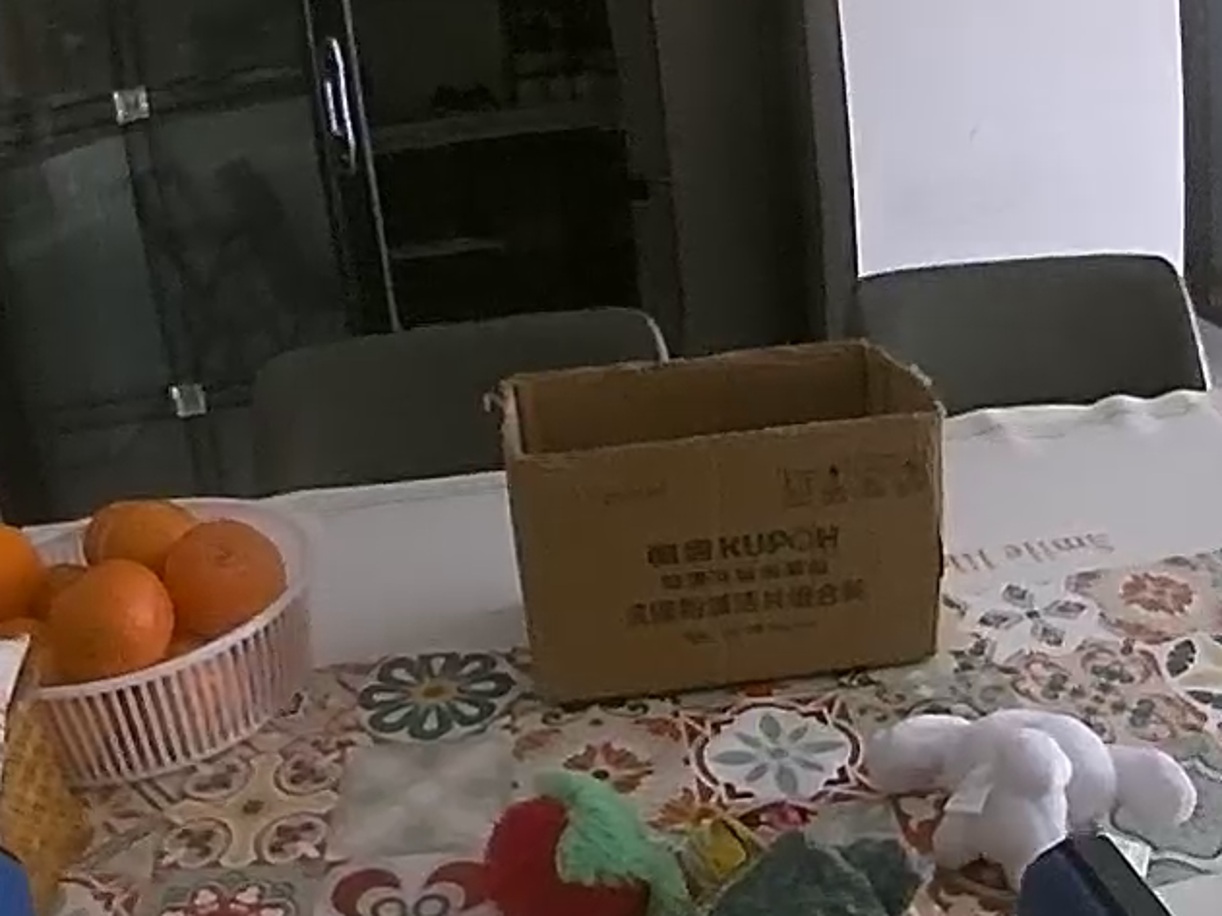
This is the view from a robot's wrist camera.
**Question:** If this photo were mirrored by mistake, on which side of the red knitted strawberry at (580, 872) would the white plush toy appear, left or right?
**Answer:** Left.

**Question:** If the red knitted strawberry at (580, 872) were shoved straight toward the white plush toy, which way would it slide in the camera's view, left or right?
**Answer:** Right.

